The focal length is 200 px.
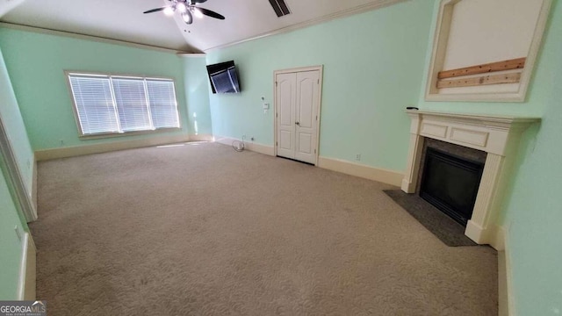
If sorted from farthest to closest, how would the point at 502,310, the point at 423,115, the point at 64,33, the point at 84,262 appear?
the point at 64,33 > the point at 423,115 > the point at 84,262 > the point at 502,310

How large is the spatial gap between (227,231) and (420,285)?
72.9 inches

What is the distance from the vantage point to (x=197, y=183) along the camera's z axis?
3.63 metres

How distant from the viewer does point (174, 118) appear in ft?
22.9

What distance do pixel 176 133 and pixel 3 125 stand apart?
200 inches

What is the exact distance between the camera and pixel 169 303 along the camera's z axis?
4.84ft

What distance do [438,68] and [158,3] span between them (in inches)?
239

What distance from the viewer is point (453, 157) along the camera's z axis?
2559 mm

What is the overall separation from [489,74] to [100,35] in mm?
7902

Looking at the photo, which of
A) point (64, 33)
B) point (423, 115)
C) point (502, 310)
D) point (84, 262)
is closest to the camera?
point (502, 310)

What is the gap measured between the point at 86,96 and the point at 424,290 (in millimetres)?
7714

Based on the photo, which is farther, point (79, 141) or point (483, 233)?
point (79, 141)

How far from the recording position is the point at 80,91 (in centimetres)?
520

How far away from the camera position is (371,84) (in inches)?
136

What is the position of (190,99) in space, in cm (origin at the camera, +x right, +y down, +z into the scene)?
(-316, -203, 704)

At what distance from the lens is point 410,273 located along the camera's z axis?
1.74 m

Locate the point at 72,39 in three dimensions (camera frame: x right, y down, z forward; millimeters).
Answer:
(-5074, -2874, 4926)

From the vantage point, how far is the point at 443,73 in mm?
2729

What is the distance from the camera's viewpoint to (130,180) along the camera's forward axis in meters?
3.72

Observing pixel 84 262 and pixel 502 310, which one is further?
pixel 84 262

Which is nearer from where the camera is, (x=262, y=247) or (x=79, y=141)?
(x=262, y=247)

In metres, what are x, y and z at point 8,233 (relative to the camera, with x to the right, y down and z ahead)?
(-1.88, 0.52, 1.40)

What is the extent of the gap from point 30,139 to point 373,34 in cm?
759
